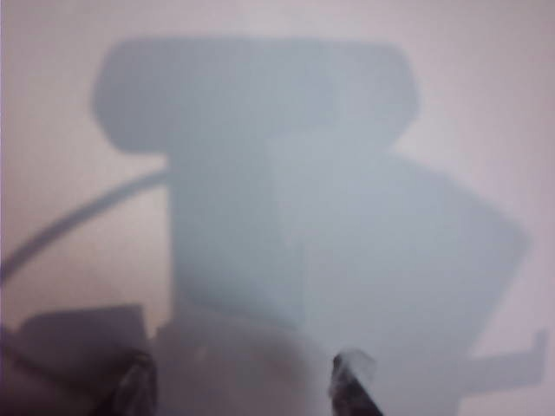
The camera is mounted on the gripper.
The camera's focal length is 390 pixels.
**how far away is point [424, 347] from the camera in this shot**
Around 12.6 cm.

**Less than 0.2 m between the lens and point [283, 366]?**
Yes.

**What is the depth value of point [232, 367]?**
Around 11.4 cm.

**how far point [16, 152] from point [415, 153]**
Around 10.6 cm.

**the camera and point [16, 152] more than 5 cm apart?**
Yes.

